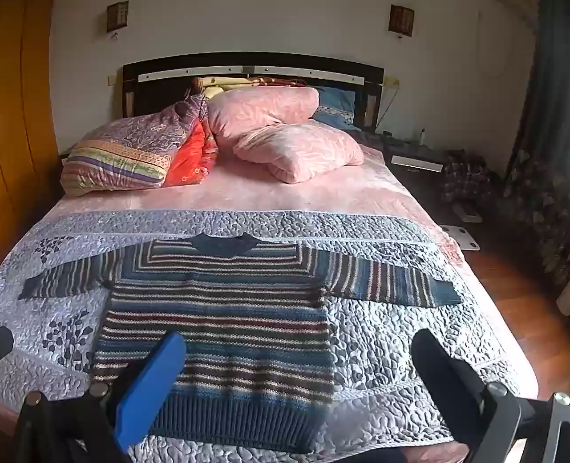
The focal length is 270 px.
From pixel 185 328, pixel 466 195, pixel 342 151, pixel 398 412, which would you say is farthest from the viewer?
pixel 466 195

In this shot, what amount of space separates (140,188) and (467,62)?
2456 millimetres

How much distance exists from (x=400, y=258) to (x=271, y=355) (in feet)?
1.587

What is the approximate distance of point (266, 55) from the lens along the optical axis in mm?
1609

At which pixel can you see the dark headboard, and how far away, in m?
(253,66), 1.643 m

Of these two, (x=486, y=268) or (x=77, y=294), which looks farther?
(x=486, y=268)

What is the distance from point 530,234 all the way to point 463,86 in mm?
1318

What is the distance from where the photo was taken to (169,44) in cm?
150.6

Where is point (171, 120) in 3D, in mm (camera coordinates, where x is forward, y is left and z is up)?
(1041, 486, 483)

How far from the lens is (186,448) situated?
0.317 metres

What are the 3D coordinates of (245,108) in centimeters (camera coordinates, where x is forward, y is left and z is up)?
(116.6, 18.1, 56.3)

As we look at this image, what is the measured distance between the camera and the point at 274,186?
110.9cm

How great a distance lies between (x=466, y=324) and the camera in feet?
1.784

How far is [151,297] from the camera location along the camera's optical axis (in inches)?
22.91

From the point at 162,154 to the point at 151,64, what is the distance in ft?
4.023

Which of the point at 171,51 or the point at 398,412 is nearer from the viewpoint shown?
the point at 398,412

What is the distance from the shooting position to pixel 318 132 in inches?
46.86

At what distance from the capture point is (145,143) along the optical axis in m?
0.938
